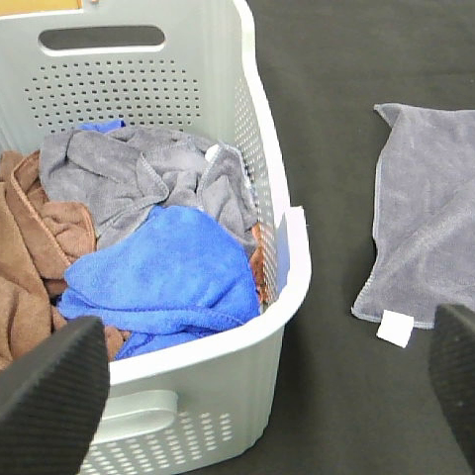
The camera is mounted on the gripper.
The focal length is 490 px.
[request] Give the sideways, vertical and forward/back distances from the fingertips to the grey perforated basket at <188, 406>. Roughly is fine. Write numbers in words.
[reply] Left: four centimetres, then down: ten centimetres, then forward: ten centimetres
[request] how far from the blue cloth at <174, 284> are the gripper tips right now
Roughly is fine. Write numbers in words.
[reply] Twenty-six centimetres
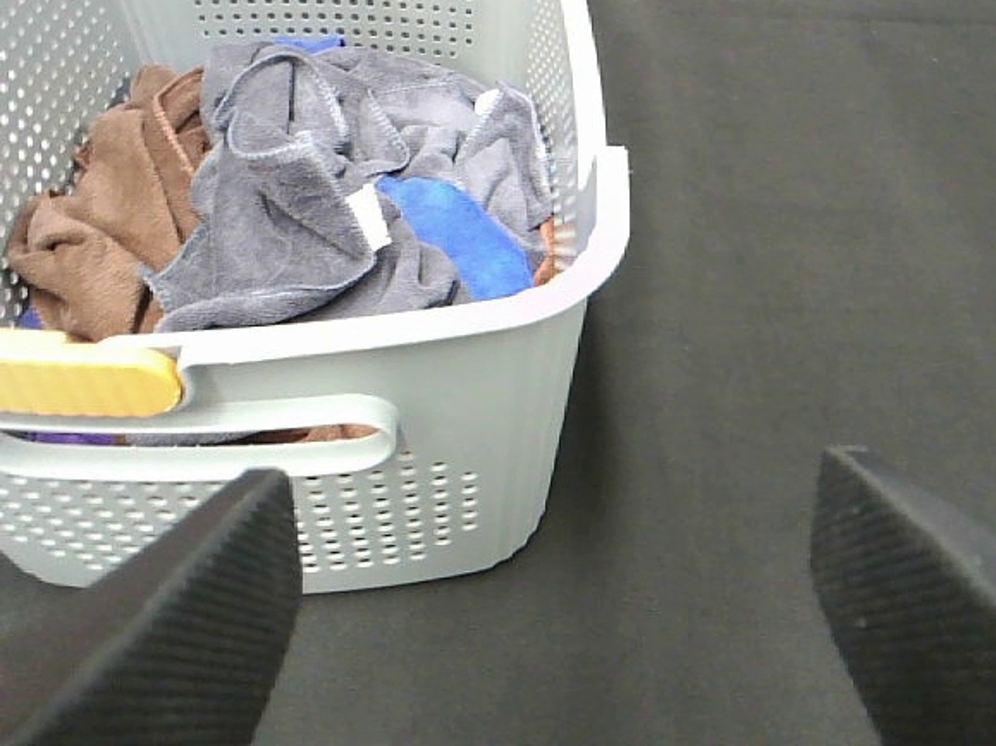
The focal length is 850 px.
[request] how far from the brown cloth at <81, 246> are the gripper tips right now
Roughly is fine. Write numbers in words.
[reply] Thirty-three centimetres
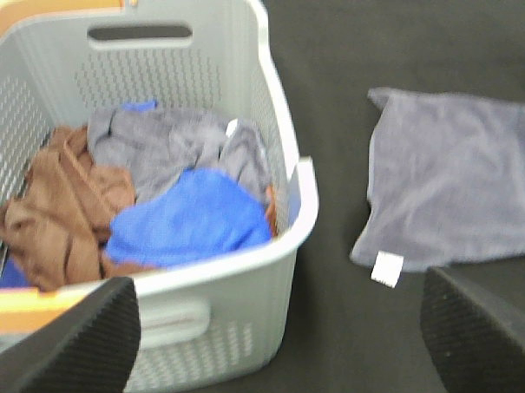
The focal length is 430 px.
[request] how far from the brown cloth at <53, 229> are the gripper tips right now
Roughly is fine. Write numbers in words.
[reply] Thirty-two centimetres
